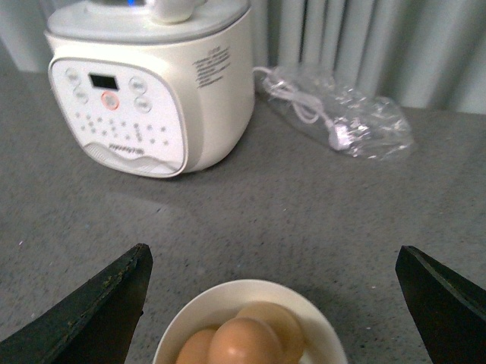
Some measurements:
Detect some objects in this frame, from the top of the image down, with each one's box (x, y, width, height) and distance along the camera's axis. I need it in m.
1. white rice cooker: [46, 0, 208, 177]; 0.271 m
2. white cable in plastic bag: [254, 66, 160, 93]; 0.391 m
3. white bowl: [153, 280, 195, 84]; 0.217 m
4. brown egg: [236, 302, 69, 62]; 0.200 m
5. brown egg: [208, 318, 75, 46]; 0.154 m

